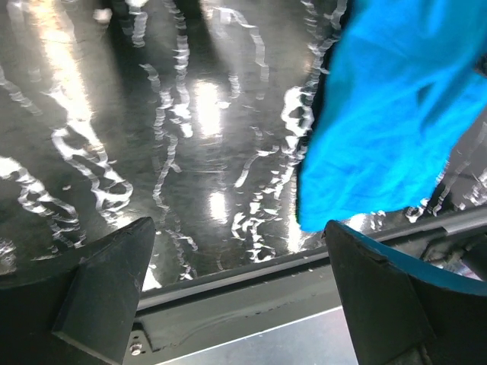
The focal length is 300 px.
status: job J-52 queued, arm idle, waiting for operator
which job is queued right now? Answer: the queued job is J-52.
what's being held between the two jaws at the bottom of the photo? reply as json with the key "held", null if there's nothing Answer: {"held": null}
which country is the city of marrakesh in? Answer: morocco
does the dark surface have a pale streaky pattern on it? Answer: yes, it does
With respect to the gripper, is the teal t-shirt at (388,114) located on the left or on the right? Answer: It's right for the teal t-shirt at (388,114).
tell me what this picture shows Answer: a bright blue piece of fabric lies on a shiny dark surface with white marbled streaks, with two dark gripper jaws at the bottom edge.
